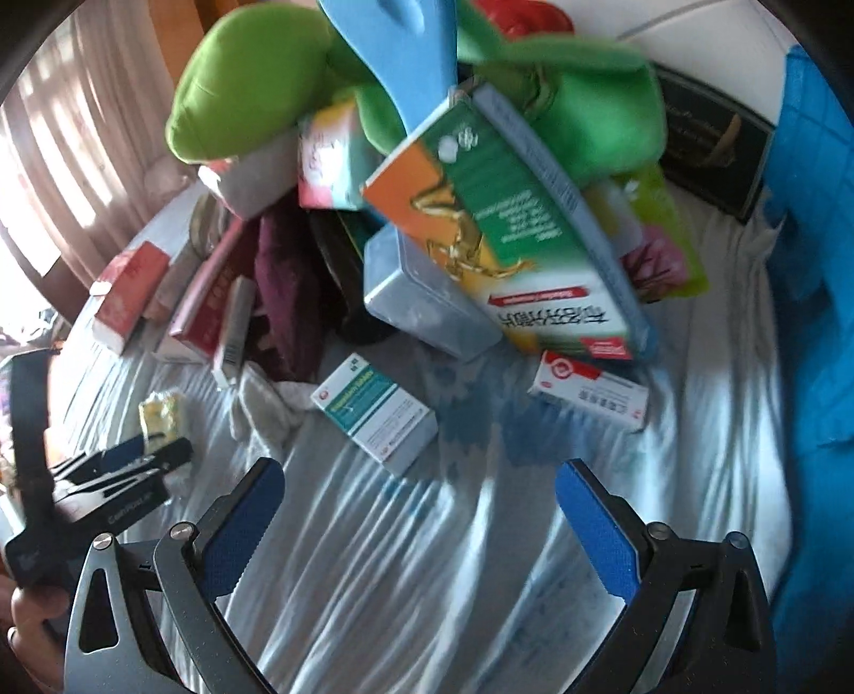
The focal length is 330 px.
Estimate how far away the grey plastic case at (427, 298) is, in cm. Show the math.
Physical size ≈ 3.6 cm
Endpoints: (398, 329), (448, 276)
Size in pixels = √((448 - 398)² + (329 - 276)²) = 73 px
Depth = focal length × physical size / size in pixels = 330 × 3.6 / 73 = 16.3 cm
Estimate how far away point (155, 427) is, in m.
0.187
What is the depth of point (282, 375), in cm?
18.7
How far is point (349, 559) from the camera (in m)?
0.133
